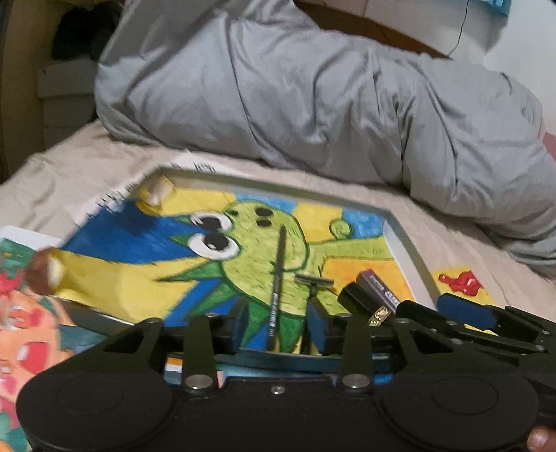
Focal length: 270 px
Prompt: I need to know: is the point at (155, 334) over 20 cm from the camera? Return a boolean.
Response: False

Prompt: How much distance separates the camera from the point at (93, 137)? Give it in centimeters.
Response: 49.6 cm

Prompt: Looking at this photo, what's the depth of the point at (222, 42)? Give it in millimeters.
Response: 500 mm

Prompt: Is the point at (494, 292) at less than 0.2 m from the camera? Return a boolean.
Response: False

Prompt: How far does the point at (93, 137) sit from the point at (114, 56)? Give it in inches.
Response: 7.8 in

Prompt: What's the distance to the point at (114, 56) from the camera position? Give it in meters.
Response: 0.435 m

